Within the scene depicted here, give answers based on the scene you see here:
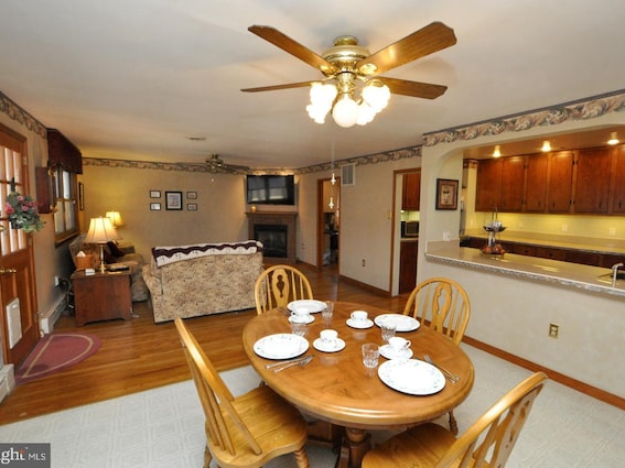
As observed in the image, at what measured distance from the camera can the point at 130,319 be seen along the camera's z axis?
13.1 feet

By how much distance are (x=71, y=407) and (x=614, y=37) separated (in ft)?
12.9

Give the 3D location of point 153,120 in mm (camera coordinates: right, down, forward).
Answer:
(-1650, -1189, 3412)

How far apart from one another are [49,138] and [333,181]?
3.63m

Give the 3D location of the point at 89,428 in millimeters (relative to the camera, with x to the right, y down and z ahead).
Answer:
(-1421, 1251, 2112)

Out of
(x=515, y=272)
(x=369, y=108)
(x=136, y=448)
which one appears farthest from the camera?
(x=515, y=272)

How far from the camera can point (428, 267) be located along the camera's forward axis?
3.76 metres

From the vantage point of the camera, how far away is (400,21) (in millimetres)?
1440

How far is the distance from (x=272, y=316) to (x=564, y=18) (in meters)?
2.17

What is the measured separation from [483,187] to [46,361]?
6.34 meters

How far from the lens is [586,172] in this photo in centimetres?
418

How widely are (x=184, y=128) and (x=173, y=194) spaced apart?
386 cm

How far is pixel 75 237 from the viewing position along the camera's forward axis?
535 cm

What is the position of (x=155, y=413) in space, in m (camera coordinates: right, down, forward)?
(-1.08, 1.24, 2.26)

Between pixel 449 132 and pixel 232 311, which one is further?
pixel 232 311

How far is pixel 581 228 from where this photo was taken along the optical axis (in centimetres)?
450

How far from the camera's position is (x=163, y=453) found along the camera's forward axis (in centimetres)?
191

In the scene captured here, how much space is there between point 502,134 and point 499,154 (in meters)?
2.51

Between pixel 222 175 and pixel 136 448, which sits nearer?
pixel 136 448

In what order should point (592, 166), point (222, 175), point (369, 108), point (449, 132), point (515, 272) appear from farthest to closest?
point (222, 175) > point (592, 166) > point (449, 132) > point (515, 272) > point (369, 108)

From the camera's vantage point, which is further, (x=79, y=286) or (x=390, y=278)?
(x=390, y=278)

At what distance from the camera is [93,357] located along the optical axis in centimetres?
306

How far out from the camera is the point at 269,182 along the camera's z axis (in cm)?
769
